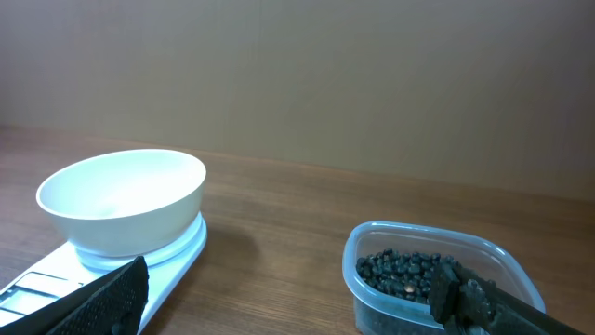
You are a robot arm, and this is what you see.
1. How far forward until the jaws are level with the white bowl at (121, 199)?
26.6 centimeters.
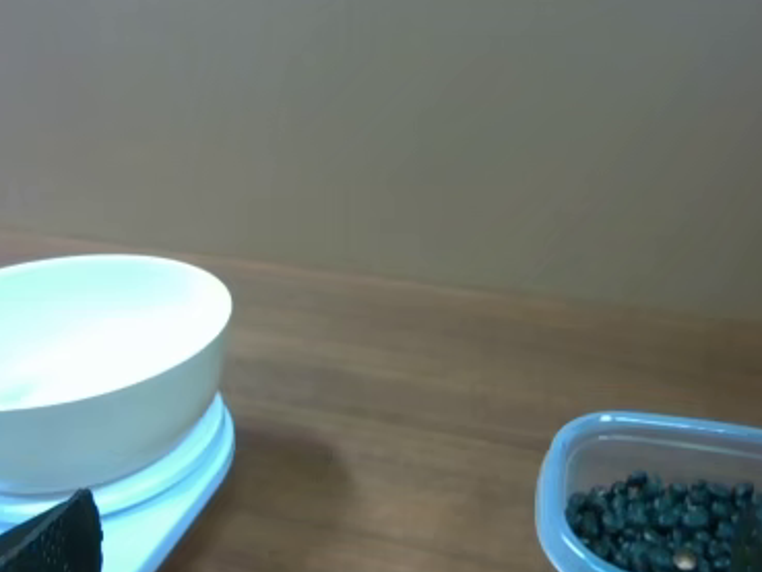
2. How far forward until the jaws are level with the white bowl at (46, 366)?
26.7 centimeters.
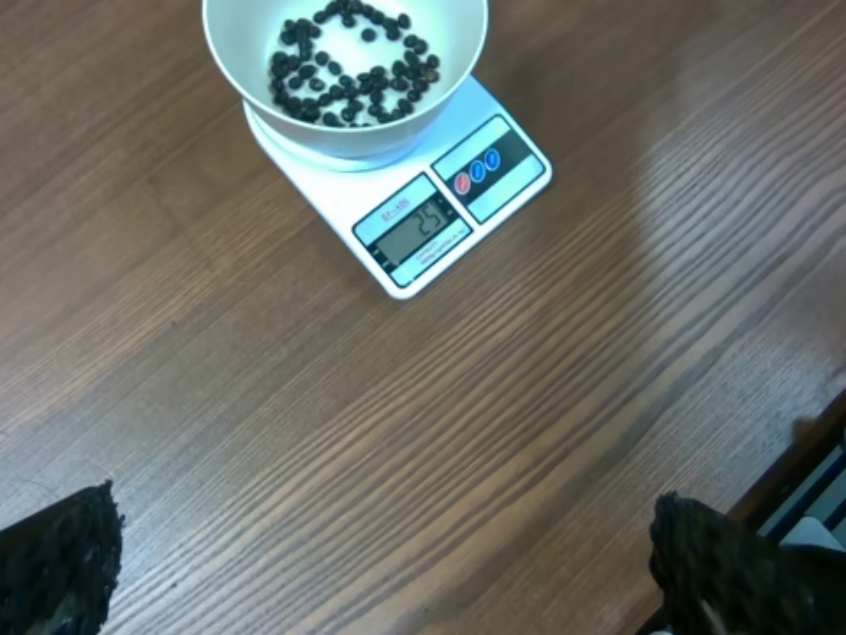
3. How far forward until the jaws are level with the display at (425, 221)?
31.4 centimeters.
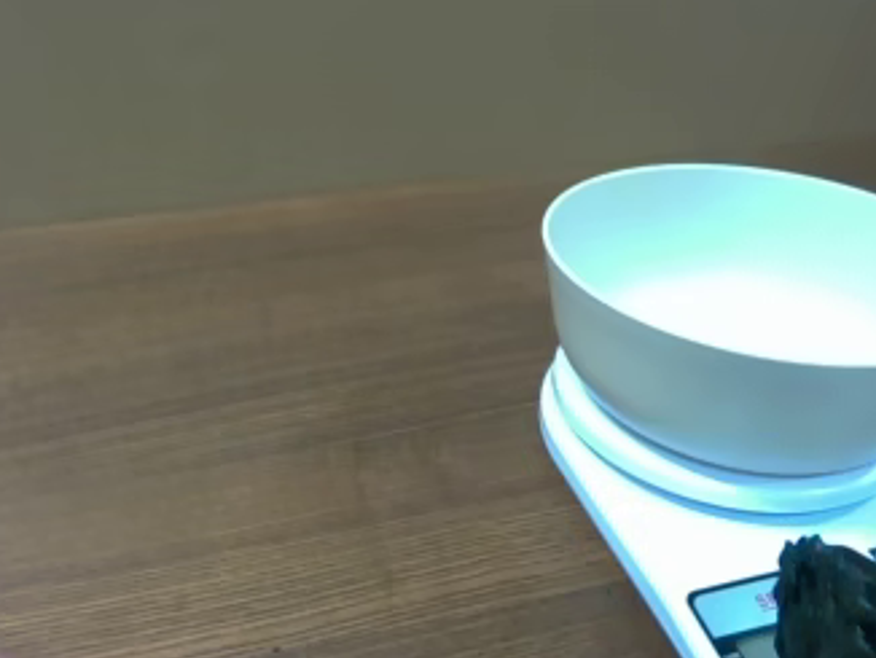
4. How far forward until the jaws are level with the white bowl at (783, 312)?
27.8 centimeters.
